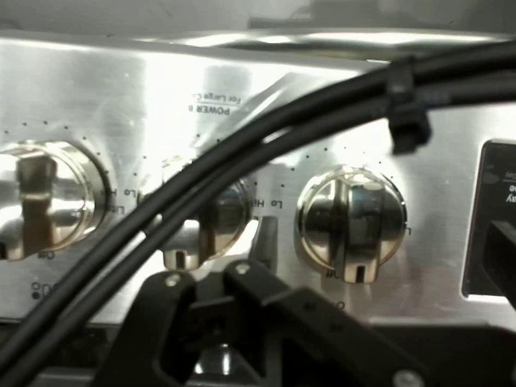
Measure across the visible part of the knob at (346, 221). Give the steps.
Actual span: about 5.2 cm
Edge pixels: (298, 199), (400, 246)
Apparent span = sqrt((400 - 298)^2 + (246 - 199)^2) = 112 px
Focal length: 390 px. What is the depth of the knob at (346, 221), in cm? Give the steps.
Distance = focal length * actual span / apparent span = 390 * 5.2 / 112 = 18.1 cm
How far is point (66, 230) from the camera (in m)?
0.174
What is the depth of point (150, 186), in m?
0.182
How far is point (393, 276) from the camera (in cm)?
20.2
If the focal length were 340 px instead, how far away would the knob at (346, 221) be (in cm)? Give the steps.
Distance = focal length * actual span / apparent span = 340 * 5.2 / 112 = 15.8 cm
